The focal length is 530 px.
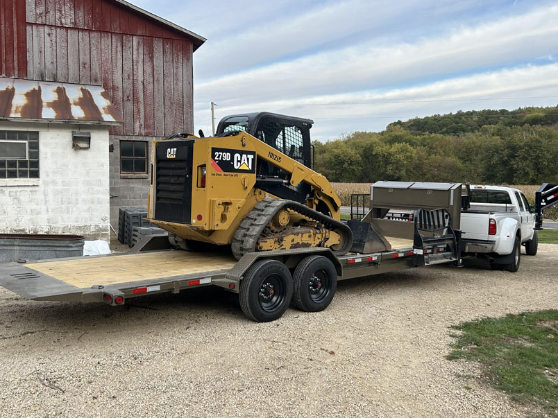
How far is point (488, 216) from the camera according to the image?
10.5 metres

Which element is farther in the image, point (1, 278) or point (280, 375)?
point (1, 278)

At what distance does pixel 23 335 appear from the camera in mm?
6191

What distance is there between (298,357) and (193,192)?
107 inches

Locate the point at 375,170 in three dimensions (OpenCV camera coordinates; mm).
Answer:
(12508, -5027, 68372)

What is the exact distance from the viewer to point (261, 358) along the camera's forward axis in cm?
558

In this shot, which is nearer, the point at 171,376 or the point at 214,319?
the point at 171,376

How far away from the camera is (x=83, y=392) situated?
465 cm

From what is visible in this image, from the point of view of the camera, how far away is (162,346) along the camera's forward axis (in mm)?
5899

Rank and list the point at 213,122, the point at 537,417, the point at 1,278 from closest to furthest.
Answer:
the point at 537,417 → the point at 1,278 → the point at 213,122

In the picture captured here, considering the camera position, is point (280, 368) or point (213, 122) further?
point (213, 122)

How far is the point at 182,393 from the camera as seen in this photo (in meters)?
4.68

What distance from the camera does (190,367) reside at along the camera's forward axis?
532 cm

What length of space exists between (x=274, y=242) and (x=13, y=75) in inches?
461

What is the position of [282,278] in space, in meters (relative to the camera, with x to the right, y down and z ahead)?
(0.04, 0.92, 7.06)

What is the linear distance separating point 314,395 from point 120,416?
1.63 metres

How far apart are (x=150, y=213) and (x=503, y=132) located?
6823 cm

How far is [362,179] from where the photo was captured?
69.1 metres

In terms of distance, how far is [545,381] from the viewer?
5.06m

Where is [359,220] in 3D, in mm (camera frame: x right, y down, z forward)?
(1384, 203, 9150)

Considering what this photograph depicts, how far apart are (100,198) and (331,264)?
800cm

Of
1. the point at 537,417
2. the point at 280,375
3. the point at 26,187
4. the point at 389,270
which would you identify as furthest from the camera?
the point at 26,187

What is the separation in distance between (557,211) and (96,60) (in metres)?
25.1
